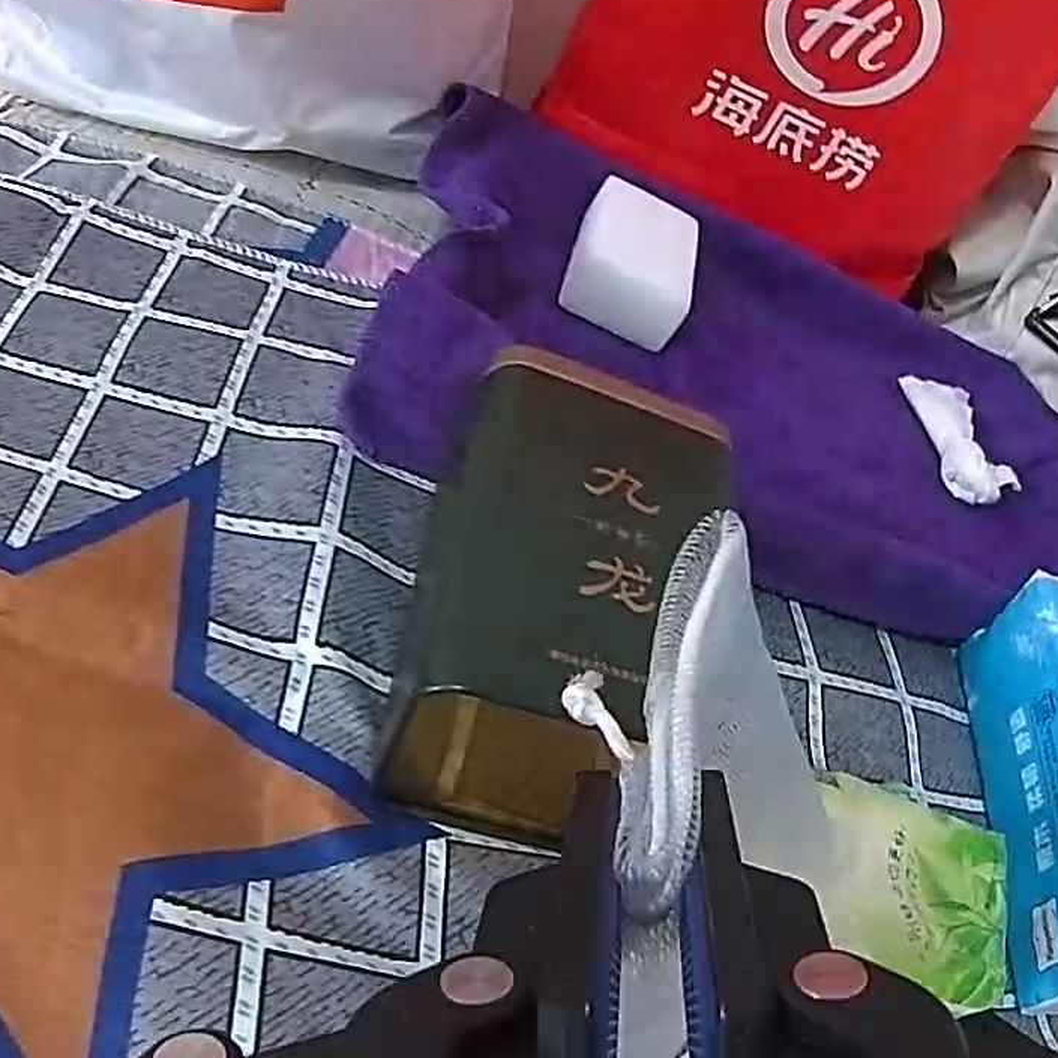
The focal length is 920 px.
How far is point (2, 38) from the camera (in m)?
0.292
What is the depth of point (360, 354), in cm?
26.8
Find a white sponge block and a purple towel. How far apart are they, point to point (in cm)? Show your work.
White sponge block: at (637, 249), depth ≈ 38.0 cm
Purple towel: at (787, 350), depth ≈ 45.0 cm
Difference across the image ≈ 8.0 cm
Depth difference = 45.0 - 38.0 = 7.0 cm
Straight-line distance = sqrt(difference across the image^2 + depth difference^2) = sqrt(8.0^2 + 7.0^2) = 10.6 cm
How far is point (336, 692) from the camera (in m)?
0.230
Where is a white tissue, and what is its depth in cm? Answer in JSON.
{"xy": [944, 411], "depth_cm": 46.8}
